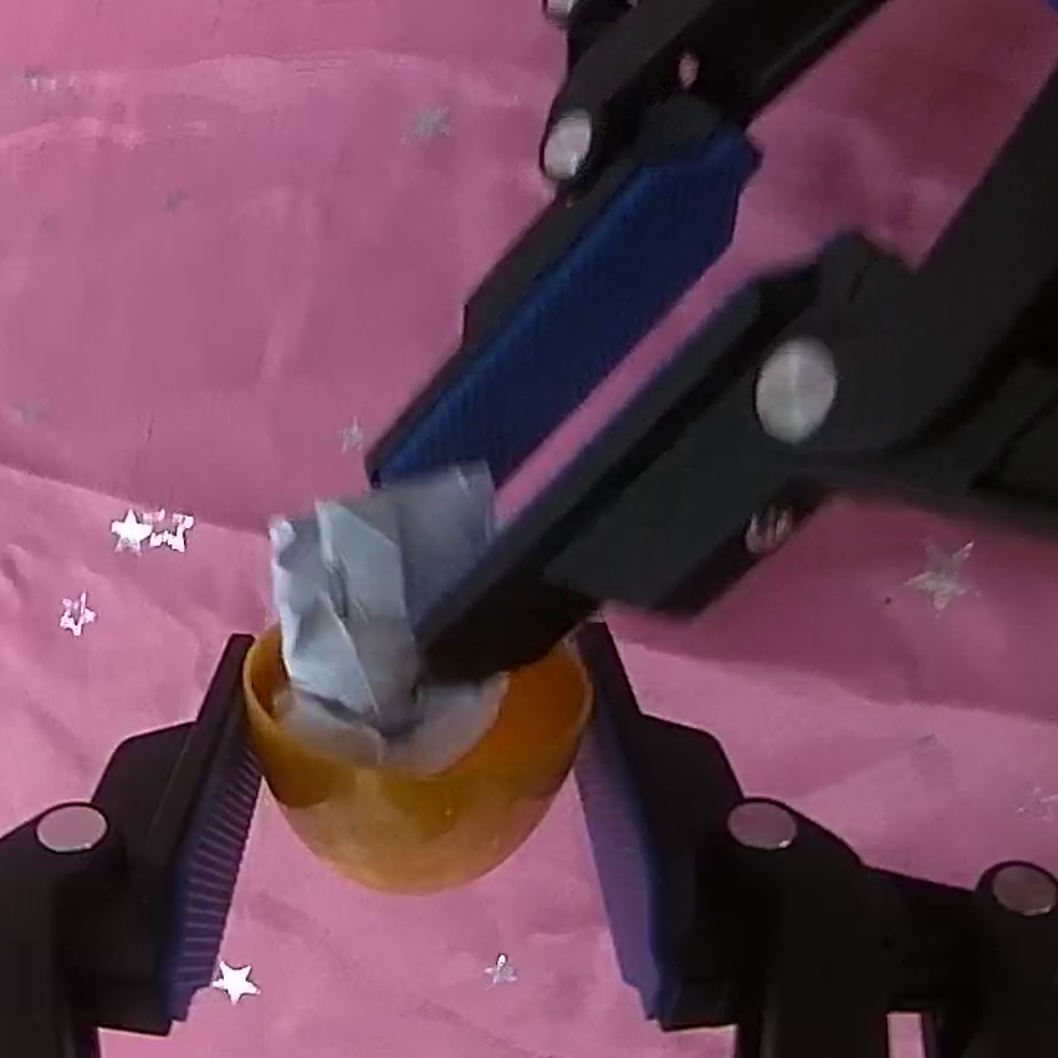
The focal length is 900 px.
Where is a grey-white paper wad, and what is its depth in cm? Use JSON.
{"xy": [364, 565], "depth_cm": 11.1}
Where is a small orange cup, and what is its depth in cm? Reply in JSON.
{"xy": [396, 832], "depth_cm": 10.9}
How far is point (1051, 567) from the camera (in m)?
0.152
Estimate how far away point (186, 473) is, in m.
0.201
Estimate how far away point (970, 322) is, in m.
0.060
